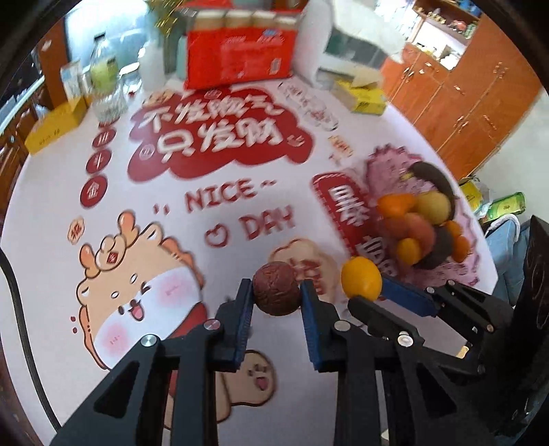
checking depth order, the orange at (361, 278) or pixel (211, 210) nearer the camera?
The orange at (361, 278).

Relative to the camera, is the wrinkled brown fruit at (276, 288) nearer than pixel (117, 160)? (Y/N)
Y.

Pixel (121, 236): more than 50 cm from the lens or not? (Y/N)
N.

